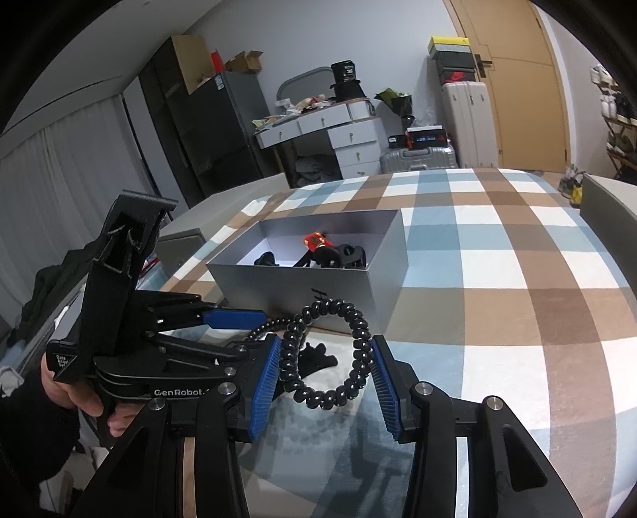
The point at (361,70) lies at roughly 1.47 m from the camera.
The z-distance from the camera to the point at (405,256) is 0.23 m.
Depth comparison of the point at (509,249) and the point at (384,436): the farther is the point at (509,249).
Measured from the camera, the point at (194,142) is 1.93 m away.
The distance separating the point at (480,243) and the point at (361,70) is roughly 2.07 m.
